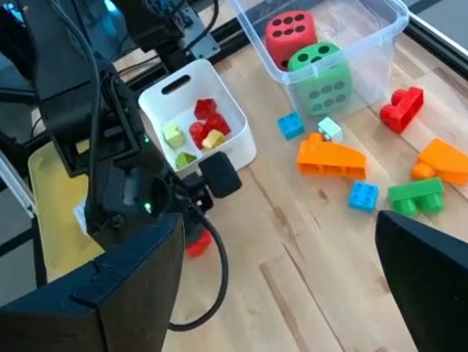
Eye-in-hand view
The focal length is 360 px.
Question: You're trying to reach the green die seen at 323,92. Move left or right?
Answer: right

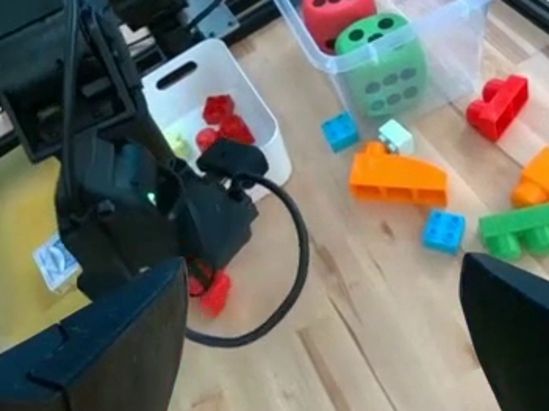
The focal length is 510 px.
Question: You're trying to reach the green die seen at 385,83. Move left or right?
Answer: right

